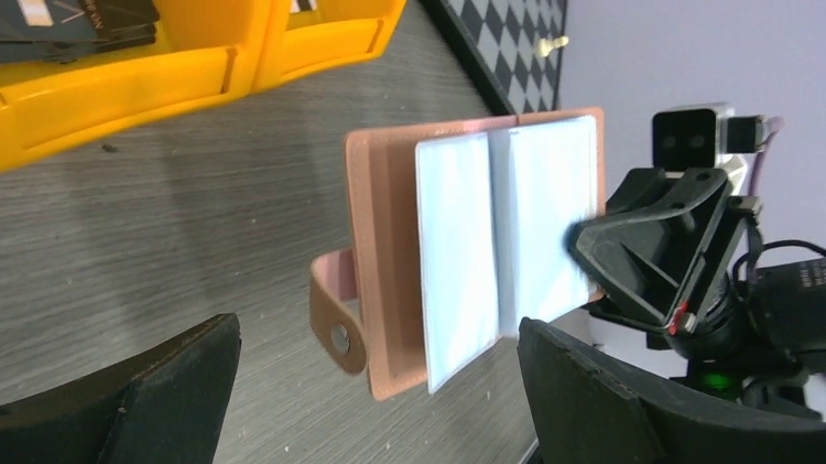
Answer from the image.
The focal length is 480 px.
Question: The card holder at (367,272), left or right of the fingertips, and how much? A rough figure will do.
Answer: Left by 3mm

Question: What's the along-axis gap between the gripper tips and the card holder? A rough figure will do.
Answer: About 25mm

